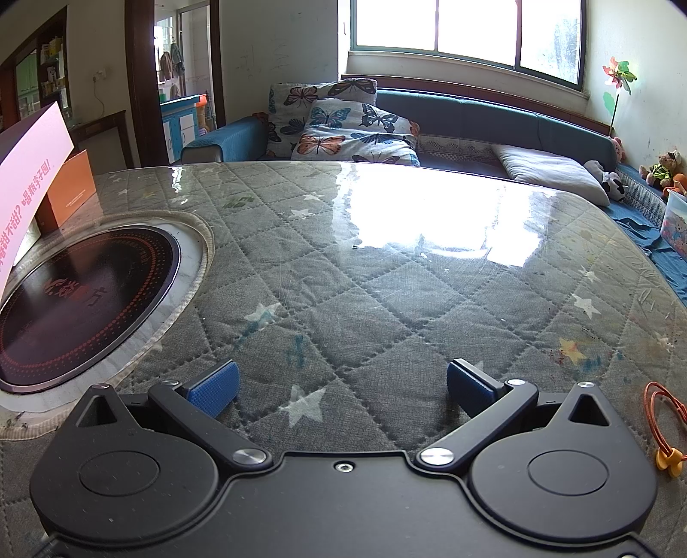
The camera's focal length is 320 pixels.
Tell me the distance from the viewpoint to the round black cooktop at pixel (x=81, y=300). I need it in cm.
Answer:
20.6 cm.
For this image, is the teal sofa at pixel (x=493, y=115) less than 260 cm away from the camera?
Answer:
Yes.
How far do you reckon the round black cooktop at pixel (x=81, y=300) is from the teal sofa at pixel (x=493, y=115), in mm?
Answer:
2058 mm.
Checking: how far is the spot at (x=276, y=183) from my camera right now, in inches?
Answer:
15.0 in.
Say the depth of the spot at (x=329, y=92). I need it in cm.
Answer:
154.3 cm.
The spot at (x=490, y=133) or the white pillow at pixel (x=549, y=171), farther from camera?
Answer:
The spot at (x=490, y=133).
